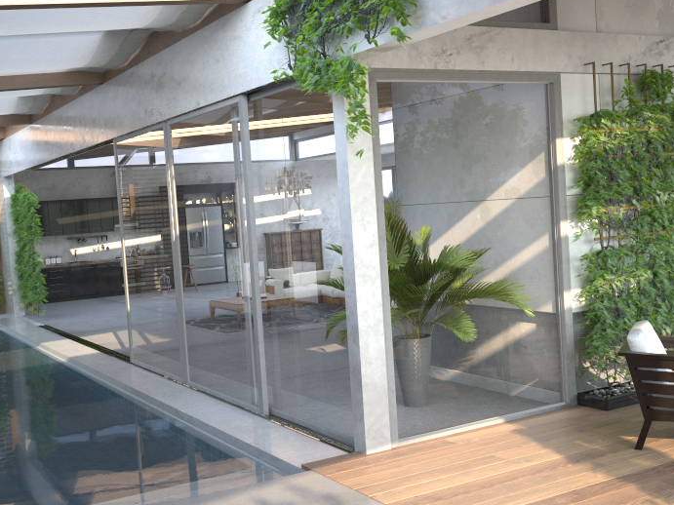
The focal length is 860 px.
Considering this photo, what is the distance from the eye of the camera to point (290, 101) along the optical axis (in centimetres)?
668

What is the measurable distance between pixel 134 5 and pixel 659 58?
4.38 metres

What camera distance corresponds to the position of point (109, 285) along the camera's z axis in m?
19.8

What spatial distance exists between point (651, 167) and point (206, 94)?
3.87 m

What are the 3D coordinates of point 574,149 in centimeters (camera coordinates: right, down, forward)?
(190, -82, 701)

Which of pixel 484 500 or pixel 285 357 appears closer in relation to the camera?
pixel 484 500

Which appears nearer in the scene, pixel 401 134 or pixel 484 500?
pixel 484 500

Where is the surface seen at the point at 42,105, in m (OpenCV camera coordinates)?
(-4.50, -2.24, 13.03)

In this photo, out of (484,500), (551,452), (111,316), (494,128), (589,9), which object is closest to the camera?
(484,500)

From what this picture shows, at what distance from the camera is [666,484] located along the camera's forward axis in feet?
16.6

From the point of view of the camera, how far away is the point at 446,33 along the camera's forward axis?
6.28 m

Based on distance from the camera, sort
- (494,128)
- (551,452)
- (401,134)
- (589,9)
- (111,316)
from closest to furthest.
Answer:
1. (551,452)
2. (401,134)
3. (494,128)
4. (589,9)
5. (111,316)

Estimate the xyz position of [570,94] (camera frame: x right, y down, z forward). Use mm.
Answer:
(1850, -1260, 6978)

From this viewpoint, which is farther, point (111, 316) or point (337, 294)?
point (111, 316)

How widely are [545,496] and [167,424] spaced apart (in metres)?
3.70

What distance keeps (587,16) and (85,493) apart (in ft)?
17.3

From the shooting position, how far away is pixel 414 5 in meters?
5.03

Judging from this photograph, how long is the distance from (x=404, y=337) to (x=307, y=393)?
42.3 inches

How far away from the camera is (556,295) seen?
6958 mm

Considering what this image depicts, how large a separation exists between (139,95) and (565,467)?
609 centimetres

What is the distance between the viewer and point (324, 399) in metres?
6.61

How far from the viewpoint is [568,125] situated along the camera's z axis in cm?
697

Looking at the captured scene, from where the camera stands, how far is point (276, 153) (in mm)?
6942
